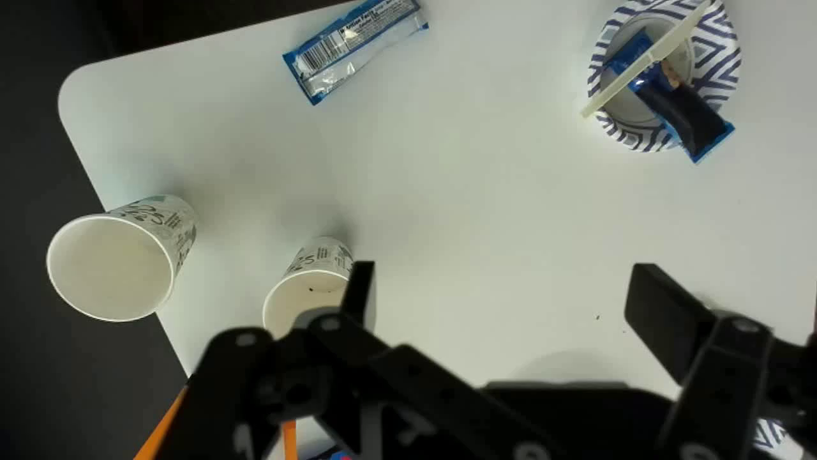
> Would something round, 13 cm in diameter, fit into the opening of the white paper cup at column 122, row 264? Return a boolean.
false
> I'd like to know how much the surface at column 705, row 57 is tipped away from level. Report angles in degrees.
35
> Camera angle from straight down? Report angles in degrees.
21
